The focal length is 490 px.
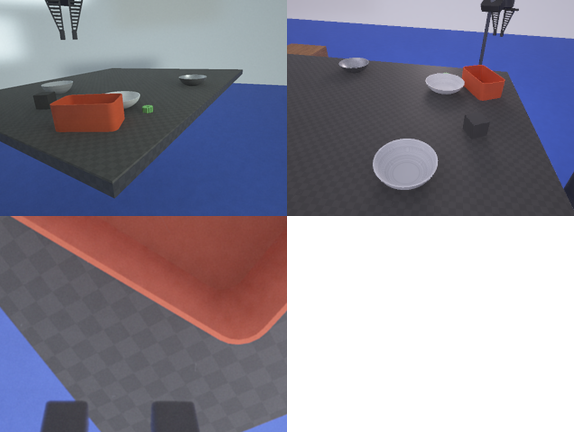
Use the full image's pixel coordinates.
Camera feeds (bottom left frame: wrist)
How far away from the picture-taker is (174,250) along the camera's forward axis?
0.990 ft

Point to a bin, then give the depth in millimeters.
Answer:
(195,228), 295 millimeters

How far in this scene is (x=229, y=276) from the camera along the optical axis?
31.0 centimetres

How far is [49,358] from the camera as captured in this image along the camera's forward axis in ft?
1.12

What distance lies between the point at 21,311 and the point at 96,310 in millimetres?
51

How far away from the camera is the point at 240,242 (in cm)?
30.0

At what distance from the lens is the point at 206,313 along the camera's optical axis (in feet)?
0.89

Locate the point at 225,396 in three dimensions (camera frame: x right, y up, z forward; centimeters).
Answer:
(5.9, -5.2, 35.8)

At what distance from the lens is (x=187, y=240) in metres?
0.30

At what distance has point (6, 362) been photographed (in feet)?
4.28

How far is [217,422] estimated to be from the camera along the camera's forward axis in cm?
36.9

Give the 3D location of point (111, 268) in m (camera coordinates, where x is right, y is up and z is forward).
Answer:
(-0.016, 0.027, 0.242)
